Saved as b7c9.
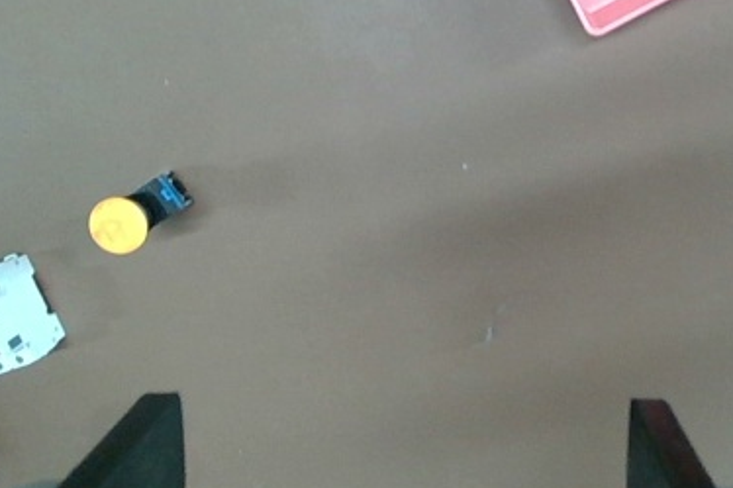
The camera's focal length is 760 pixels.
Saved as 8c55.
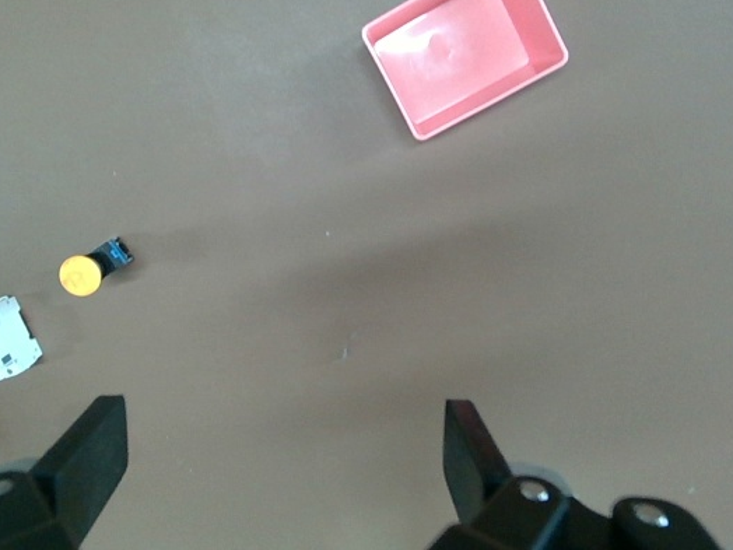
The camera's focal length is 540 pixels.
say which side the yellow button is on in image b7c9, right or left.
left
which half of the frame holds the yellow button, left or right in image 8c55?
left
